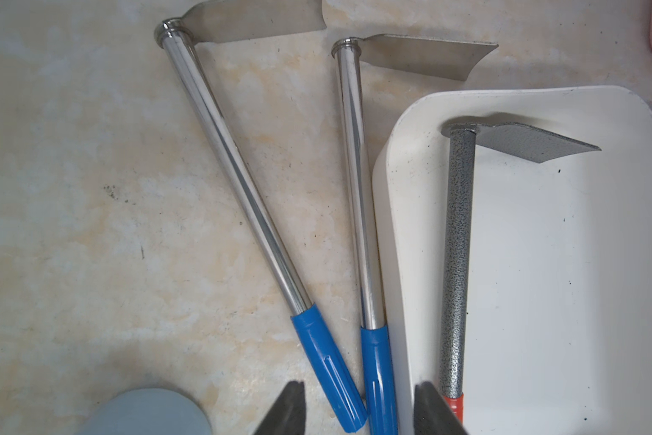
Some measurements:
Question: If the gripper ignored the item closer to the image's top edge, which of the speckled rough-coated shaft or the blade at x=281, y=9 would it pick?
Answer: the speckled rough-coated shaft

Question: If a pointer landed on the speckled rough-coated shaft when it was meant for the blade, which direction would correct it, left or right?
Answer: left

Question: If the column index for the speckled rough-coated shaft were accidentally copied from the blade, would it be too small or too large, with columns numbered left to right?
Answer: too small

